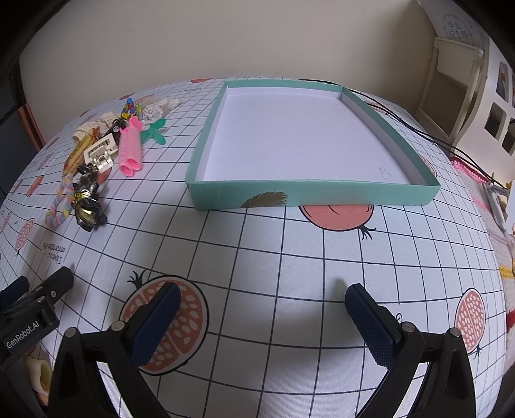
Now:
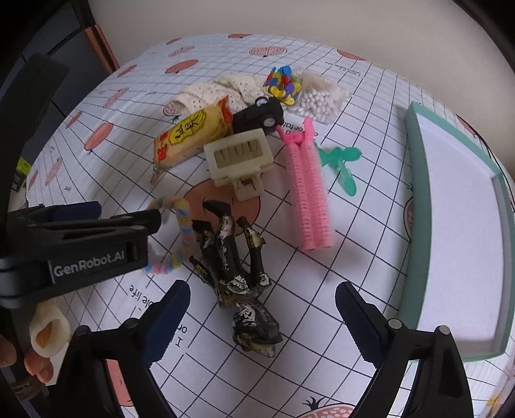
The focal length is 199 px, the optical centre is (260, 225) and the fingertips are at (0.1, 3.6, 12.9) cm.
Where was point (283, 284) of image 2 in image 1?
[115, 197]
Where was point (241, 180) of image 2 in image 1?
[98, 158]
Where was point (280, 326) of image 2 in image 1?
[109, 218]
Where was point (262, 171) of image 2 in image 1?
[111, 152]
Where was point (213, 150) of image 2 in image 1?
[88, 151]
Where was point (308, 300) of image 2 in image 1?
[128, 199]
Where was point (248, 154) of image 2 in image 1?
[103, 146]
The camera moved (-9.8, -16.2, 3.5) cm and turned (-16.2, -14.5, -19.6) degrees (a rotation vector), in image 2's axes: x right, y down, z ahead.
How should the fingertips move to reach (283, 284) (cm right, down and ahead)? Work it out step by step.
In image 1: (115, 197)
Lens distortion: too large to triangulate
Depth ~ 13.9 cm
Right of the camera = (x - centre x) * depth / focal length = (283 - 260) * 13.9 / 199 = 1.6 cm
Down from the camera = (y - centre y) * depth / focal length = (284 - 225) * 13.9 / 199 = 4.1 cm
From the fingertips = (right, down, depth) - fingertips = (1.6, 4.1, 13.9) - (0.1, 3.6, 12.9) = (1.5, 0.5, 1.0) cm
Would the fingertips close on that exact spot? maybe
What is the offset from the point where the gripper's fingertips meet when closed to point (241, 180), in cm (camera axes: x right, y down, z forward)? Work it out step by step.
In image 1: (98, 158)
Lens distortion: too large to triangulate
Depth ~ 15.1 cm
Right of the camera = (x - centre x) * depth / focal length = (241 - 260) * 15.1 / 199 = -1.4 cm
Down from the camera = (y - centre y) * depth / focal length = (180 - 225) * 15.1 / 199 = -3.4 cm
From the fingertips = (right, down, depth) - fingertips = (-1.4, -3.4, 15.1) - (0.1, 3.6, 12.9) = (-1.5, -7.0, 2.2) cm
Would the fingertips close on that exact spot? no
